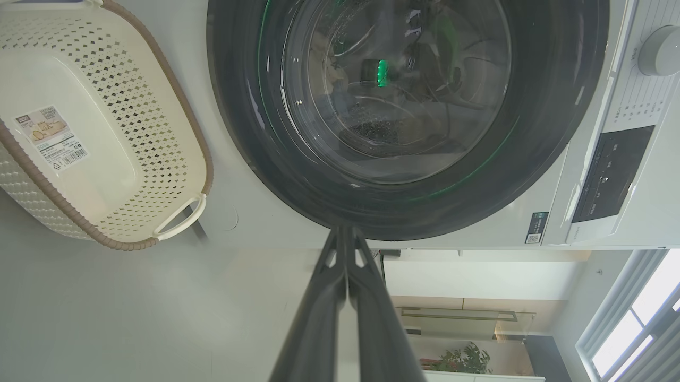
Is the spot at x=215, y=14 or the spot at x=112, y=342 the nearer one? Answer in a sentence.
The spot at x=215, y=14 is the nearer one.
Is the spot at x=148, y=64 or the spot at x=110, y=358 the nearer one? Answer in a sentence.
The spot at x=148, y=64 is the nearer one.
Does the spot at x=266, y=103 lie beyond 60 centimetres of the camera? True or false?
False
